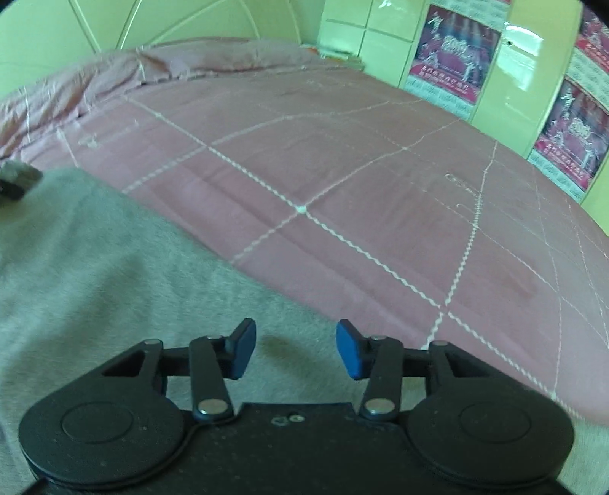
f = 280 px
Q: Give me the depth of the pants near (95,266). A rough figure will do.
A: I'd say 168mm.
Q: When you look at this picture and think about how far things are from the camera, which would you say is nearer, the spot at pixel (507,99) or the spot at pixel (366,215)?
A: The spot at pixel (366,215) is closest.
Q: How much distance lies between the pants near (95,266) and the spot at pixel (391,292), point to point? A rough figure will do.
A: I'd say 225mm.
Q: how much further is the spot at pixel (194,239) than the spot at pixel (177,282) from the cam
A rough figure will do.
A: Approximately 43mm.
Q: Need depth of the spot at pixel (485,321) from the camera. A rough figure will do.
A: It's roughly 210mm from the lens.
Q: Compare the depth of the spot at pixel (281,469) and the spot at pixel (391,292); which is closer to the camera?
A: I'd say the spot at pixel (281,469).
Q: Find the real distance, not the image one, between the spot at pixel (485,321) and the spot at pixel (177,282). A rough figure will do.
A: It comes to 251mm.
